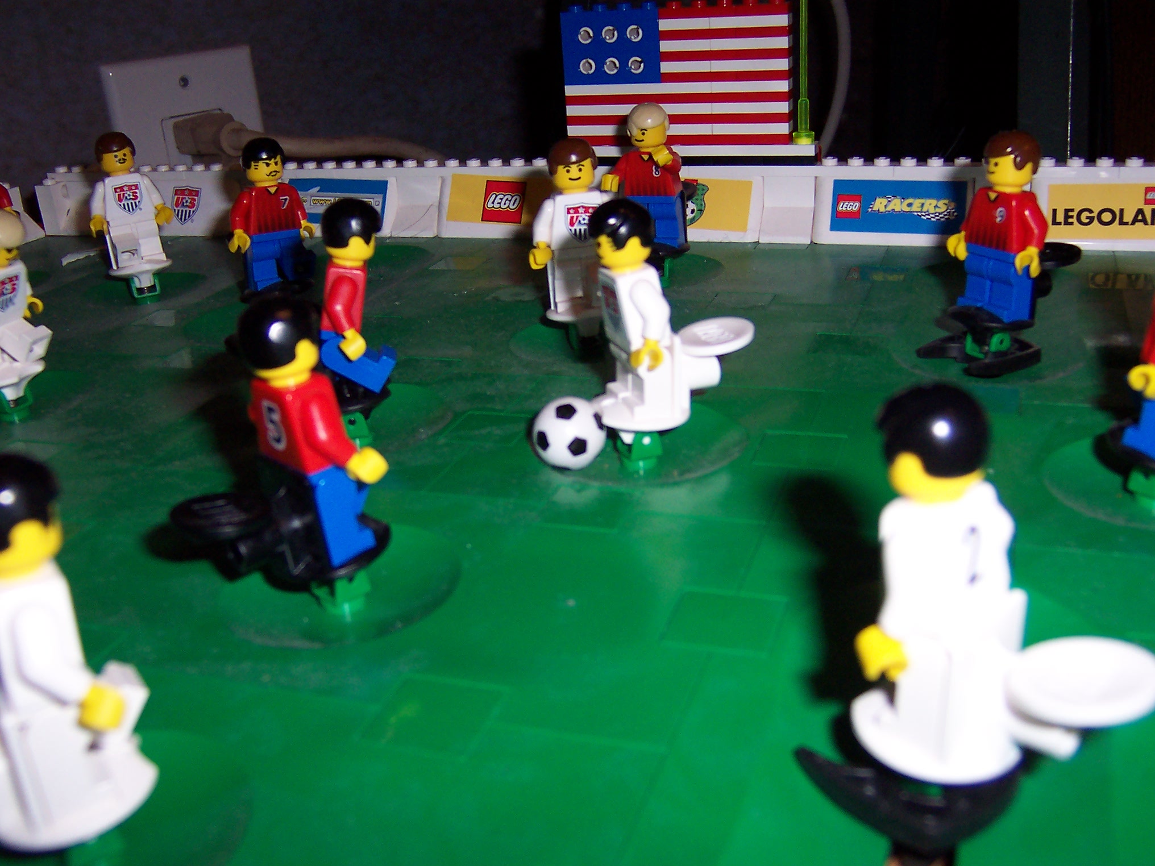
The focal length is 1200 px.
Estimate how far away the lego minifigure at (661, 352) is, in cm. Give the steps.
Edge pixels: (630, 197), (630, 467)
Physical span ≈ 5.1 cm
Span in the image = 467 − 197 = 270 px
Distance = focal length × physical span / span in the image = 1200 × 5.1 / 270 = 22.7 cm
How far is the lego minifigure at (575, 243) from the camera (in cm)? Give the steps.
Edge pixels: (588, 143), (570, 337)
Physical span ≈ 4.9 cm
Span in the image = √((588 − 570)² + (337 − 143)²) = 195 px
Distance = focal length × physical span / span in the image = 1200 × 4.9 / 195 = 30.2 cm
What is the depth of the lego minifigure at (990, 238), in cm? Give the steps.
Edge pixels: (1032, 136), (967, 373)
Physical span ≈ 5.5 cm
Span in the image = √((1032 − 967)² + (373 − 136)²) = 246 px
Distance = focal length × physical span / span in the image = 1200 × 5.5 / 246 = 26.8 cm
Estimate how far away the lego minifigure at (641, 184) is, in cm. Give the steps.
Edge pixels: (645, 102), (664, 256)
Physical span ≈ 4.6 cm
Span in the image = √((664 − 645)² + (256 − 102)²) = 155 px
Distance = focal length × physical span / span in the image = 1200 × 4.6 / 155 = 35.6 cm
